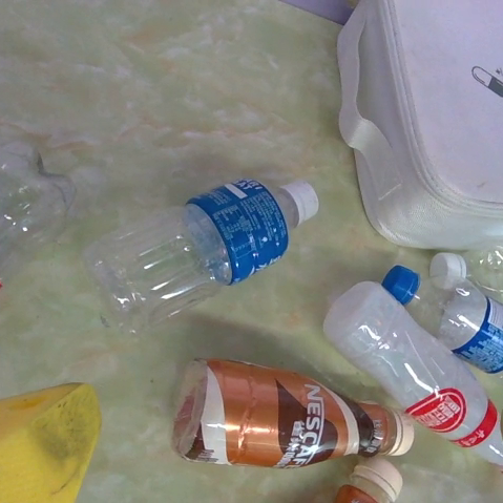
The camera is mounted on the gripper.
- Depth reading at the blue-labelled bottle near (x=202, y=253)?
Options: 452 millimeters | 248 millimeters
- 248 millimeters
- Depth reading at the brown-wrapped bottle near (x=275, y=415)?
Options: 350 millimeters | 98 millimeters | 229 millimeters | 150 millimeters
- 229 millimeters
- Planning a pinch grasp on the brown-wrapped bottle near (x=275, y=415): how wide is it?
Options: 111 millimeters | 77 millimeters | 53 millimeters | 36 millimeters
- 53 millimeters
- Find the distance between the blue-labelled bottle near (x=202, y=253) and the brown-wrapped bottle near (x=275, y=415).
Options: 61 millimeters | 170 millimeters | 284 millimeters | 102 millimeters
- 102 millimeters
